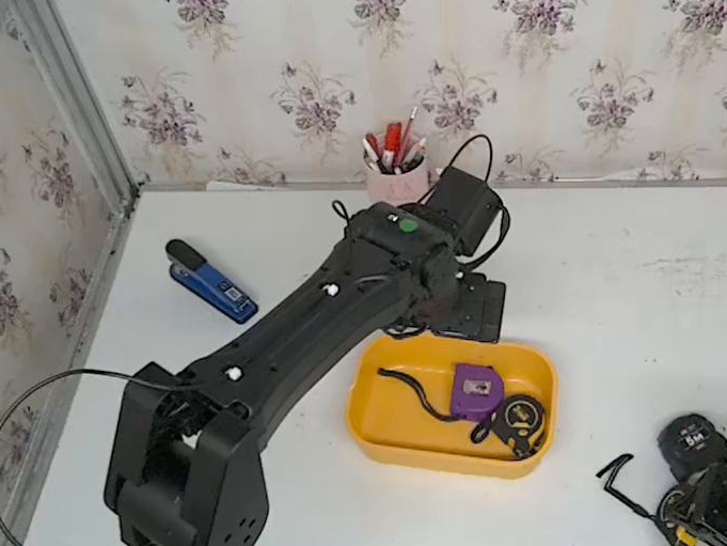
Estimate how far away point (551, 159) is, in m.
1.244
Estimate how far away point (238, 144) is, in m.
1.208
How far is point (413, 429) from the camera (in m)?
0.963
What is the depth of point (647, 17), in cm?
106.3
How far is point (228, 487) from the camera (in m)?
0.473
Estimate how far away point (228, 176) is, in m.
1.249
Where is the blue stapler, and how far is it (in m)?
(194, 274), 1.077 m
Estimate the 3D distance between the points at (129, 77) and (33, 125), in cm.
14.5
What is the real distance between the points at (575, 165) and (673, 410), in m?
0.449
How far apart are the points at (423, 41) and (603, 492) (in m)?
0.639
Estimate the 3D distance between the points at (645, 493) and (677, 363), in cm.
19.7
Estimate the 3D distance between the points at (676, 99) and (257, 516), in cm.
89.1
